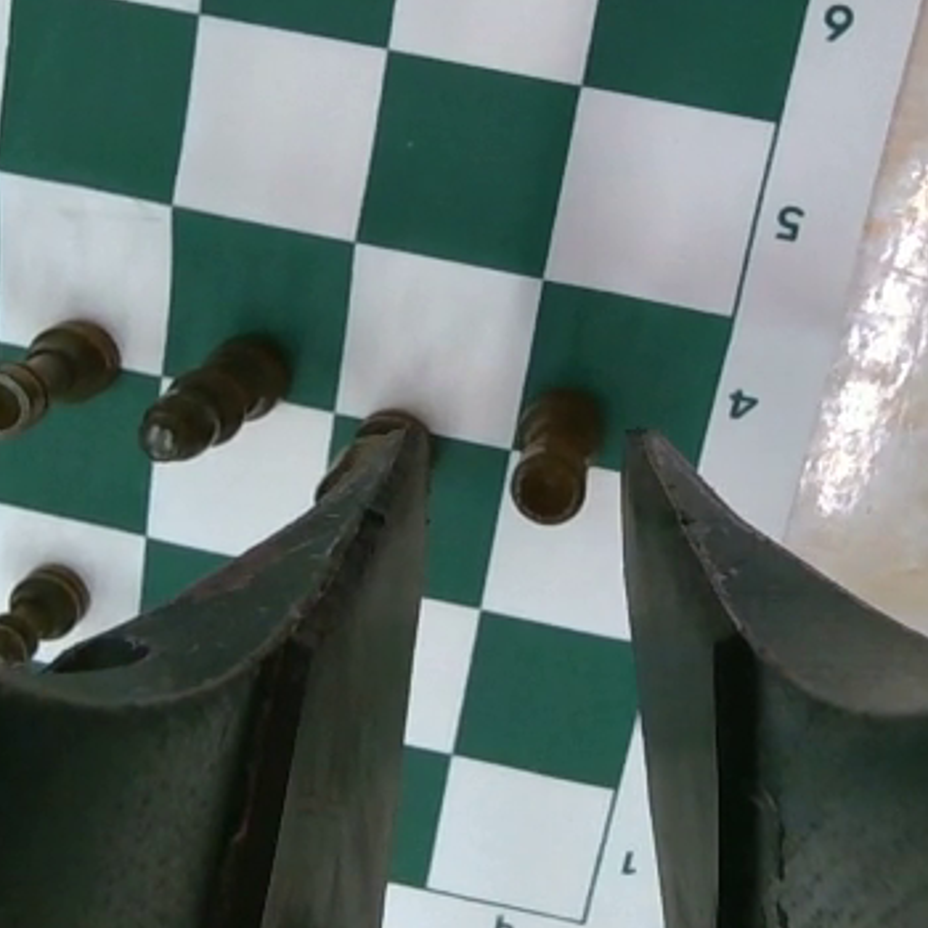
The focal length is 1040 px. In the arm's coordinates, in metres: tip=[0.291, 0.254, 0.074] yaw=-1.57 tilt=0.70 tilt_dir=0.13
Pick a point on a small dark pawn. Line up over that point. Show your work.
Small dark pawn: pixel (560, 433)
Where the gripper would land: (559, 360)
Error right in the picture ≈ 0.002 m
Error up in the picture ≈ -0.011 m
Picture right, in the arm's axes = (cos(yaw), sin(yaw)) = (cos(-1.57), sin(-1.57)) = (0.001, -1.000)
Picture up, in the arm's axes = (-sin(yaw), cos(yaw)) = (1.000, 0.001)
Move = error right * picture right + error up * picture up = 0.002 * (0.001, -1.000) + (-0.011) * (1.000, 0.001) = (-0.011, -0.002) m
Goal = tip + move = (0.291, 0.254) + (-0.011, -0.002) = (0.280, 0.252) m
Distance to move = sqrt((-0.011)^2 + (-0.002)^2) = 0.011 m
Already lined up (within 0.02 m)? 0.011 < 0.02, so yes
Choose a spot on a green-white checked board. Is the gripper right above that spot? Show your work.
Green-white checked board: pixel (224, 35)
Where the gripper would land: (559, 360)
Error right in the picture ≈ -0.064 m
Error up in the picture ≈ 0.062 m
Picture right, in the arm's axes = (cos(yaw), sin(yaw)) = (cos(-1.57), sin(-1.57)) = (0.001, -1.000)
Picture up, in the arm's axes = (-sin(yaw), cos(yaw)) = (1.000, 0.001)
Move = error right * picture right + error up * picture up = -0.064 * (0.001, -1.000) + 0.062 * (1.000, 0.001) = (0.062, 0.064) m
Goal = tip + move = (0.291, 0.254) + (0.062, 0.064) = (0.353, 0.318) m
Distance to move = sqrt(0.062^2 + 0.064^2) = 0.089 m
Lined up (within 0.02 m)? 0.089 >= 0.02, so no
